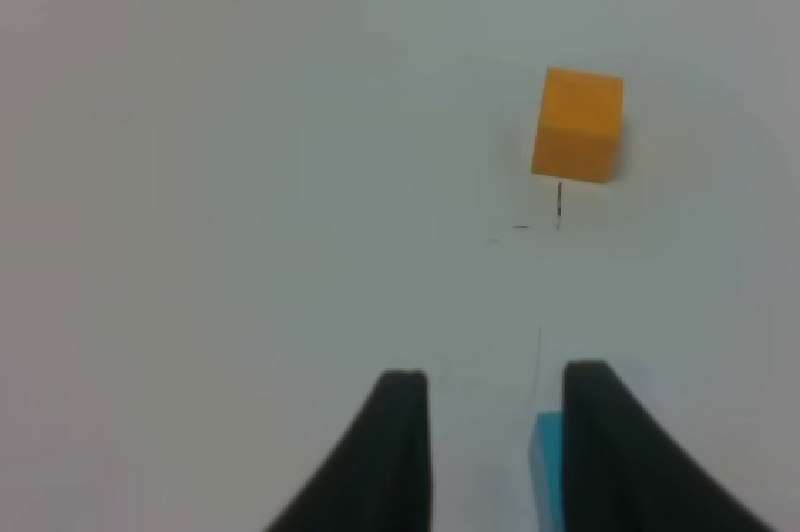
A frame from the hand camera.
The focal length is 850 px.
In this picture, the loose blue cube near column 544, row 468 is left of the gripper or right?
Right
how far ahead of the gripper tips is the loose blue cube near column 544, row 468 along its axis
~166 mm
